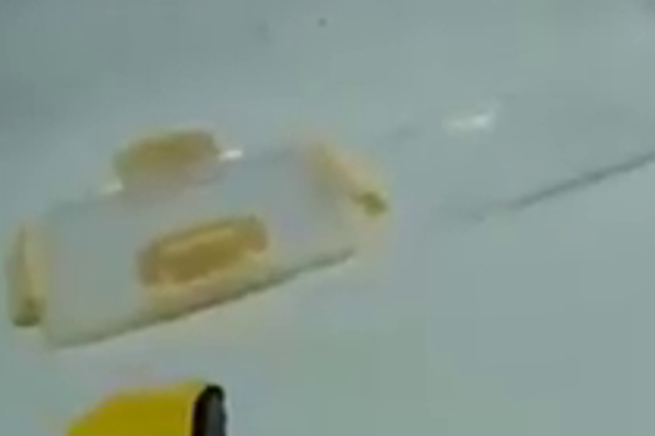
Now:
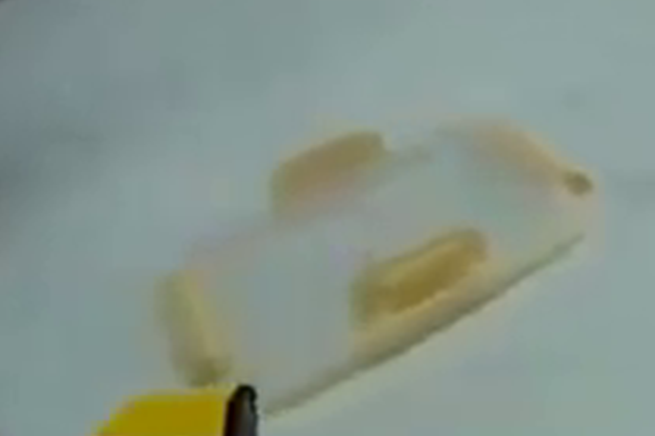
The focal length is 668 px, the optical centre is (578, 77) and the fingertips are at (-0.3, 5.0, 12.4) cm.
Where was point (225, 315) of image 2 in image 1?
[50, 265]
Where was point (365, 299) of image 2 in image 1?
[149, 266]
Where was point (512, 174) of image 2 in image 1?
[320, 186]
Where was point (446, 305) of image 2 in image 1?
[228, 284]
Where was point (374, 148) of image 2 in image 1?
[205, 148]
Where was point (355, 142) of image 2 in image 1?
[186, 140]
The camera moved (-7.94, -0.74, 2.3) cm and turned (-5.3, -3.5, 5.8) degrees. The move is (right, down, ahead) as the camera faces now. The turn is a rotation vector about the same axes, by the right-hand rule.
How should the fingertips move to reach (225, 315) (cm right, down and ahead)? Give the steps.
Same point in image 1: (50, 265)
Lens distortion: too large to triangulate
Depth by eye ≈ 24.6 cm
Right of the camera ≈ -15.2 cm
Down from the camera ≈ 10.3 cm
Offset = (right, down, depth) - fingertips = (-15.2, 10.3, 24.6) - (-0.3, 5.0, 12.4) = (-14.9, 5.3, 12.2) cm
If I closed now, would that point be between the fingertips? no
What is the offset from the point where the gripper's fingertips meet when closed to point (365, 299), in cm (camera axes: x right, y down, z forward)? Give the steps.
Same point in image 1: (149, 266)
Lens distortion: too large to triangulate
Depth by eye ≈ 22.4 cm
Right of the camera ≈ -7.7 cm
Down from the camera ≈ 8.1 cm
Offset = (right, down, depth) - fingertips = (-7.7, 8.1, 22.4) - (-0.3, 5.0, 12.4) = (-7.4, 3.1, 10.0) cm
If I closed now, would that point be between the fingertips? no
